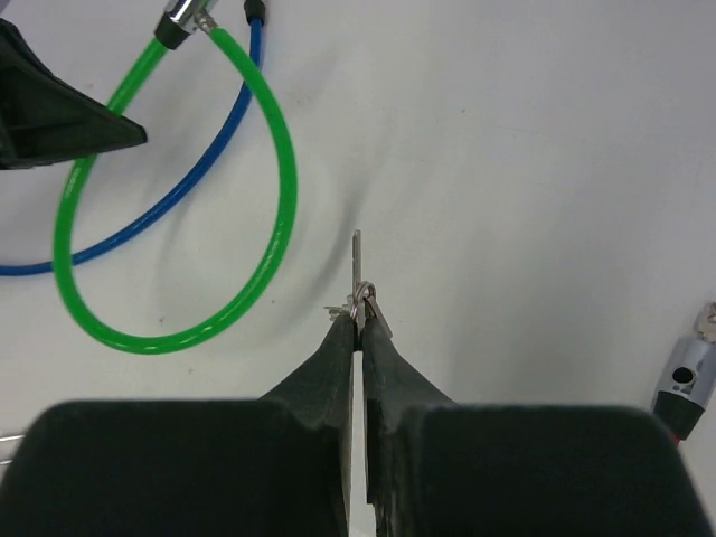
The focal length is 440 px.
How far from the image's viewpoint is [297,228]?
1.309 feet

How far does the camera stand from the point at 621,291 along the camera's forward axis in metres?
0.310

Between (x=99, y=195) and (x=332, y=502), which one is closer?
(x=332, y=502)

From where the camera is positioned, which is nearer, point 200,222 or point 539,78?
point 539,78

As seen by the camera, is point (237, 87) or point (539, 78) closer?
point (539, 78)

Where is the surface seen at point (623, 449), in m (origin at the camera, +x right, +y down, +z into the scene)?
(0.019, 0.013, 0.032)

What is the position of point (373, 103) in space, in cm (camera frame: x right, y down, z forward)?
(1.1, -16.6, 42.5)

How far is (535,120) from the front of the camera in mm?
374

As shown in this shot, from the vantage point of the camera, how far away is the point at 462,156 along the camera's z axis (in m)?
0.380

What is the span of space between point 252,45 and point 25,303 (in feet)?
1.216

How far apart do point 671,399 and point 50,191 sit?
0.629 m

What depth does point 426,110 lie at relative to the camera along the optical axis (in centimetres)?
40.6

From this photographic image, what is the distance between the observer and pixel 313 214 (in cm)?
40.0

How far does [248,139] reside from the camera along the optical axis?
452 mm

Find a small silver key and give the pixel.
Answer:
[358, 260]

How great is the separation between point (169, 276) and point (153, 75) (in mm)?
278

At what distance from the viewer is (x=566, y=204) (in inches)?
13.45

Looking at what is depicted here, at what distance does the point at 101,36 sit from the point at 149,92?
0.158m
